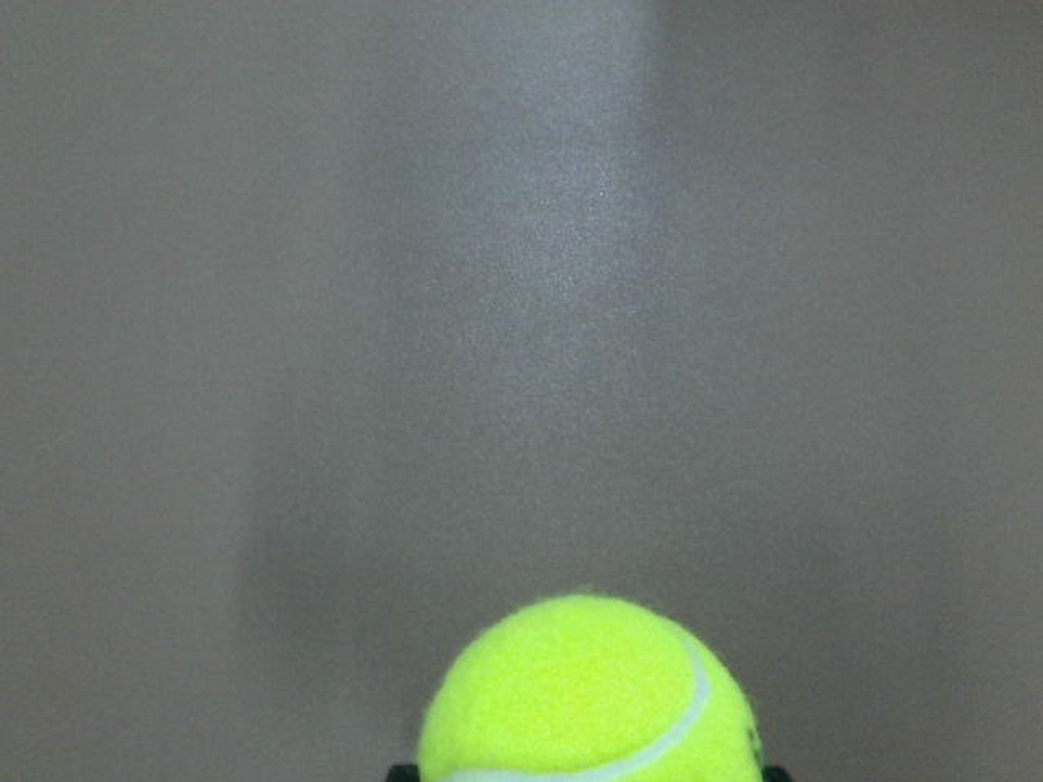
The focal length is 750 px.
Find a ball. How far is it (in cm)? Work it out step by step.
Position in the image: (584, 688)
Endpoints: (440, 688), (739, 688)
Size in pixels = 739 - 440 = 299 px
True size ~ 5.3 cm
Depth = focal length * true size / size in pixels = 750 * 5.3 / 299 = 13.3 cm
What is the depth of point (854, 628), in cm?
18.7
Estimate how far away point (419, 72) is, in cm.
22.7
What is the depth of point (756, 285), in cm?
21.0
